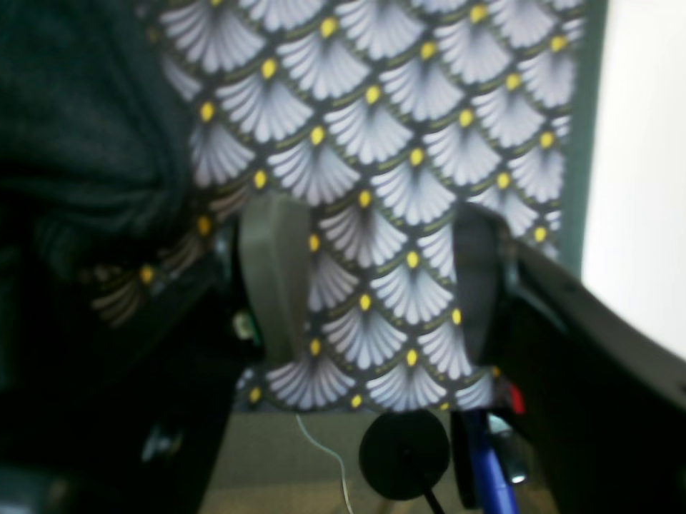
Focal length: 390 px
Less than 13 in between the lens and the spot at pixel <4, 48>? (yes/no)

Yes

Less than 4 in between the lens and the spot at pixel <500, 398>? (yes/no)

No

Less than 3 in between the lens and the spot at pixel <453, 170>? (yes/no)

No

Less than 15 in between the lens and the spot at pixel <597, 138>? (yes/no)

Yes

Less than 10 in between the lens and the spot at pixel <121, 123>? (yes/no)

Yes

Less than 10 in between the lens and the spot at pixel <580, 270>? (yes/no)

Yes

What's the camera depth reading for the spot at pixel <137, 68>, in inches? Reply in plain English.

Relative to the camera, the spot at pixel <137, 68> sits at a depth of 5.2 in.

